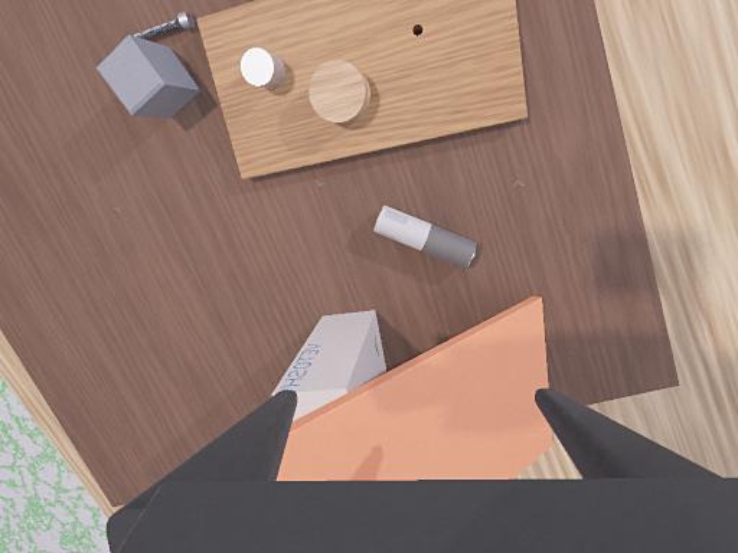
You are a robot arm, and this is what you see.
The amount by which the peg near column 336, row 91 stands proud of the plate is 14 millimeters.
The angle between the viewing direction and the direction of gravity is 20 deg.
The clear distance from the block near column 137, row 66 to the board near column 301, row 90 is 12 millimeters.
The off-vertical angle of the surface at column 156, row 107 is 0 deg.
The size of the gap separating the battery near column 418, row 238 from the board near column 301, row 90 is 27 millimeters.
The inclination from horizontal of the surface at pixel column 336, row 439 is 44 deg.
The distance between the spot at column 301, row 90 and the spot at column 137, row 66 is 71 millimeters.
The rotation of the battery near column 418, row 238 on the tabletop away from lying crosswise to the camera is 21 deg.
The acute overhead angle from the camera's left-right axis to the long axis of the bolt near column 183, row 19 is 14 deg.
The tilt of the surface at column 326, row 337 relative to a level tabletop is 90 deg.
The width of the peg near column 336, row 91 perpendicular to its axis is 25 millimeters.
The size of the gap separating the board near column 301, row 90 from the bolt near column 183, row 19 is 5 millimeters.
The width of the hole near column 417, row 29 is 4 millimeters.
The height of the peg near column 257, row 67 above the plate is 15 millimeters.
